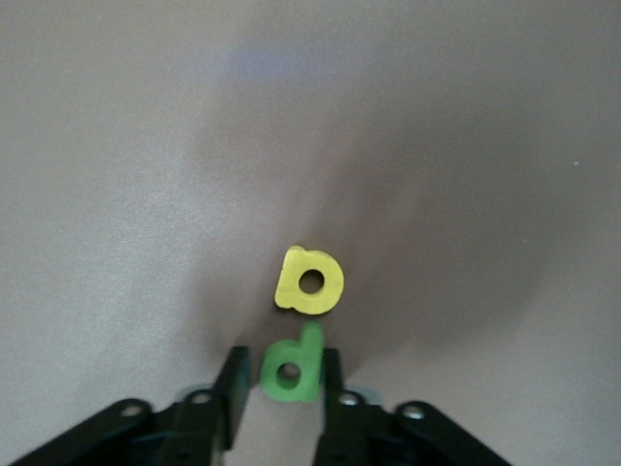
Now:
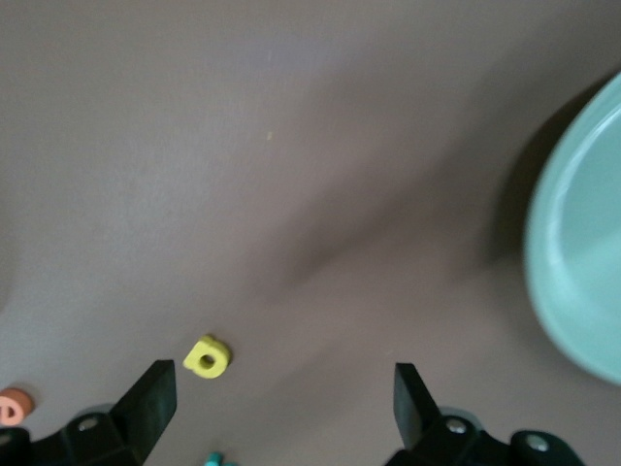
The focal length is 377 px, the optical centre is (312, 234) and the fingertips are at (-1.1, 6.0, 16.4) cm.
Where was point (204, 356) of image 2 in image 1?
[305, 274]
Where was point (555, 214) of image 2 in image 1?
out of view
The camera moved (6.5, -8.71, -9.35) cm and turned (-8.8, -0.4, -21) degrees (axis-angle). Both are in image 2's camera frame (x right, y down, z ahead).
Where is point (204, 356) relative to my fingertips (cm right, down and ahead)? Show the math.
Match in image 1: (305, 274)
Lens distortion: small
Corrected for the turn = (305, 274) rotated by (8.8, 0.4, 21) degrees = (304, 213)
Parallax in y = 213 - 356 = -143 px
Pixels from centre = 213 - 234 = -21 px
Depth = (focal length * move down - pixels from centre * move ahead) / parallax = (377 * (-8.71) - (-21) * (-9.35)) / (-143) = (-3283.67 - 196.35) / (-143) = -3480.02 / (-143) = 24.3 cm
Right of the camera = (x - centre x) * depth / focal length = (204 - 312) * 24.3 / 377 = -7.0 cm
Down from the camera = (y - centre y) * depth / focal length = (356 - 234) * 24.3 / 377 = 7.9 cm
From the fingertips = (right, down, depth) - fingertips = (-7.0, 7.9, 24.3) - (-1.1, 6.0, 16.4) = (-5.9, 1.9, 7.9) cm
Between the fingers? no
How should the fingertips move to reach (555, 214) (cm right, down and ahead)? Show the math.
Match in image 1: out of view, so can't triangulate
Depth ≈ 19.4 cm
Right of the camera = (x - centre x) * depth / focal length = (555 - 312) * 19.4 / 377 = 12.5 cm
Down from the camera = (y - centre y) * depth / focal length = (214 - 234) * 19.4 / 377 = -1.0 cm
From the fingertips = (right, down, depth) - fingertips = (12.5, -1.0, 19.4) - (-1.1, 6.0, 16.4) = (13.6, -7.0, 3.0) cm
Between the fingers? no
